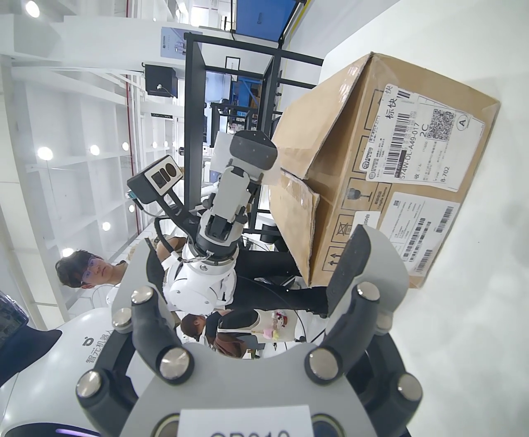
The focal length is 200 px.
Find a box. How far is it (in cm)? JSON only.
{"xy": [384, 146], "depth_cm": 18.9}
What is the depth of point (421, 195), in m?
0.211
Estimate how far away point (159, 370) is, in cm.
5.8
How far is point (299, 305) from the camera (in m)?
0.985
